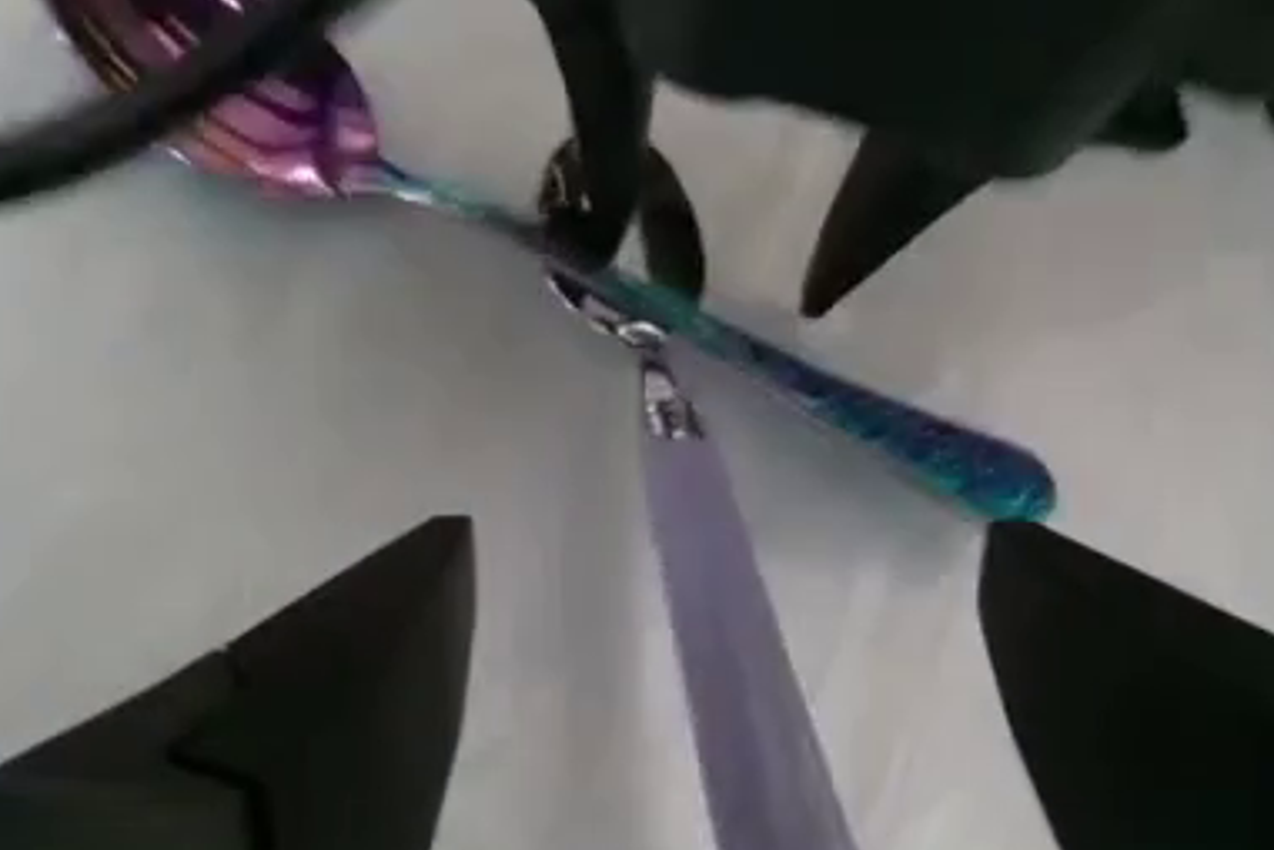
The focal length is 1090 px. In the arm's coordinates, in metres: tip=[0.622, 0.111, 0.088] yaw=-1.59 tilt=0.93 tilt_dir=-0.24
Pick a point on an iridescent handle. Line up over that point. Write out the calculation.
Iridescent handle: pixel (814, 389)
Spot straight below the gripper: (567, 734)
Error right in the image ≈ 0.043 m
Error up in the image ≈ 0.065 m
Image right, in the arm's axes = (cos(yaw), sin(yaw)) = (cos(-1.59), sin(-1.59)) = (-0.019, -1.000)
Image up, in the arm's axes = (-sin(yaw), cos(yaw)) = (1.000, -0.019)
Move = error right × image right + error up × image up = 0.043 × (-0.019, -1.000) + 0.065 × (1.000, -0.019) = (0.064, -0.044) m
Target = tip + move = (0.622, 0.111) + (0.064, -0.044) = (0.686, 0.067) m
Distance to move = √(0.064² + (-0.044)²) = 0.078 m
Lined up before the move (within 0.02 m)? 0.078 ≥ 0.02, so no
